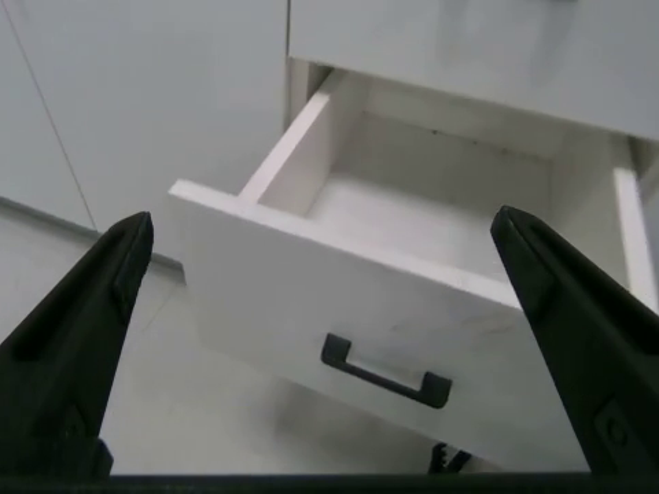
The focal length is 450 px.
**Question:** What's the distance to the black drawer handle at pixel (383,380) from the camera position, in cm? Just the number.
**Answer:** 36.7

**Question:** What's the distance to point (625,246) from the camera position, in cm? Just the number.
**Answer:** 37.0

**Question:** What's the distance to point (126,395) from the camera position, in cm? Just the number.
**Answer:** 70.1

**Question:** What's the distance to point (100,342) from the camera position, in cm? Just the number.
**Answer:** 9.0

